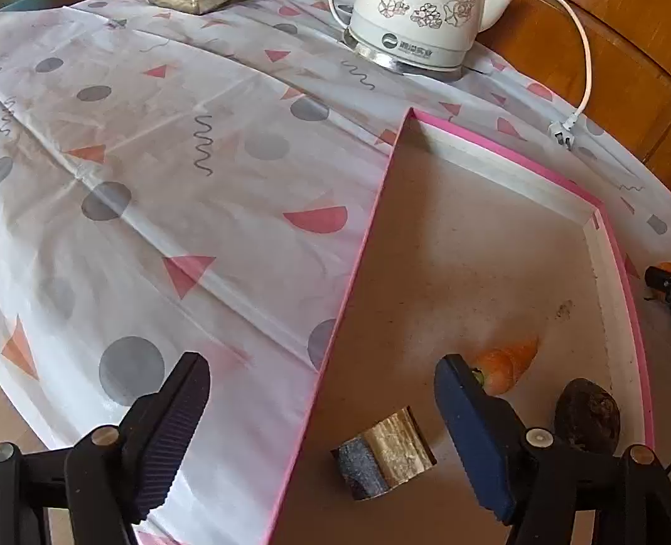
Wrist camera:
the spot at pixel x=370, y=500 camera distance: 13.4 centimetres.
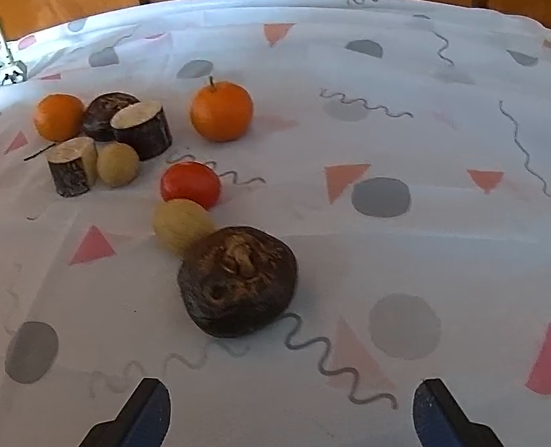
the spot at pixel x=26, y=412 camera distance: 13.4 centimetres.
